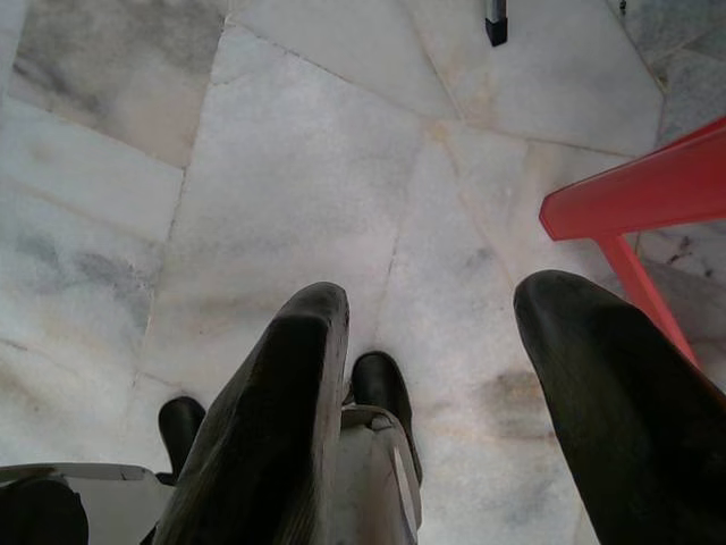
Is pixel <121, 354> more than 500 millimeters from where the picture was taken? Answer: Yes
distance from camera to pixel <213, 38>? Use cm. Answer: About 66.9 centimeters
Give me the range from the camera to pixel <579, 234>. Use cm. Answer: About 55.8 centimeters
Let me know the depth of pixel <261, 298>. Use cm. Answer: About 64.9 centimeters
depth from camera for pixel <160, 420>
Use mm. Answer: About 642 millimeters
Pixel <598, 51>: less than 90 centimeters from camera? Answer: Yes
